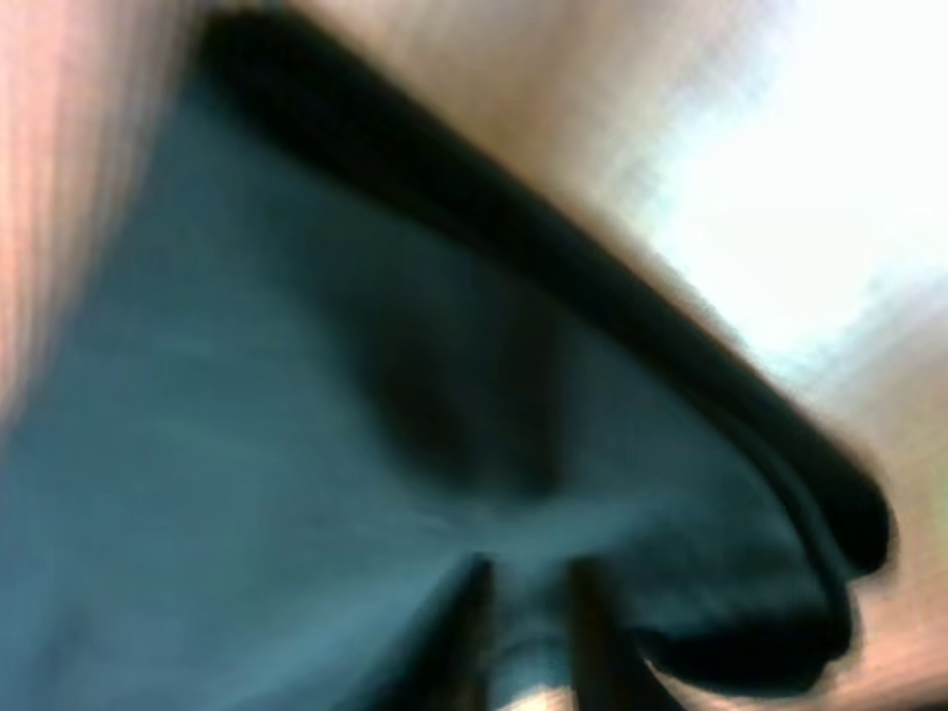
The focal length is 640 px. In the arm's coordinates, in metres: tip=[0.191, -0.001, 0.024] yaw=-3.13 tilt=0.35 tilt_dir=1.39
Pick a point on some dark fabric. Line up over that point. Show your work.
Dark fabric: pixel (368, 388)
Going straight down, the gripper lands at: (538, 440)
Offset right in the image ≈ -0.030 m
Offset up in the image ≈ 0.009 m
Image right, in the arm's axes = (cos(yaw), sin(yaw)) = (cos(-3.13), sin(-3.13)) = (-1.000, -0.012)
Image up, in the arm's axes = (-sin(yaw), cos(yaw)) = (0.012, -1.000)
Move = offset right × image right + offset up × image up = -0.030 × (-1.000, -0.012) + 0.009 × (0.012, -1.000) = (0.030, -0.009) m
New position = tip + move = (0.191, -0.001) + (0.030, -0.009) = (0.221, -0.010) m
Length of the move = √(0.030² + (-0.009)²) = 0.031 m
Lined up before the move (within 0.02 m)? 0.031 ≥ 0.02, so no
